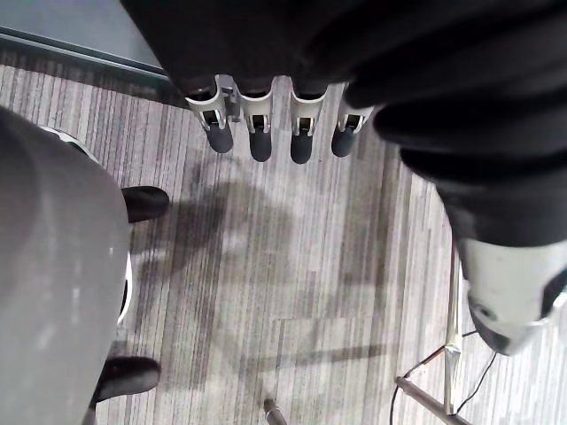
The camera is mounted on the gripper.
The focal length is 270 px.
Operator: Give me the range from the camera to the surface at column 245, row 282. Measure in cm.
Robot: ~61.6 centimetres.
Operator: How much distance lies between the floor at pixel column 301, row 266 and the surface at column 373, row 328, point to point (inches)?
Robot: ~11.4 inches.
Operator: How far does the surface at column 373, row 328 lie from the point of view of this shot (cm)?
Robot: ~75.6 centimetres.
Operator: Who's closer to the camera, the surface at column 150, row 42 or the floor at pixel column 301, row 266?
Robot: The surface at column 150, row 42.
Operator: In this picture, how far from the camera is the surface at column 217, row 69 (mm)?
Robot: ~80 millimetres.
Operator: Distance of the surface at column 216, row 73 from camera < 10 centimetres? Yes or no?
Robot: Yes.
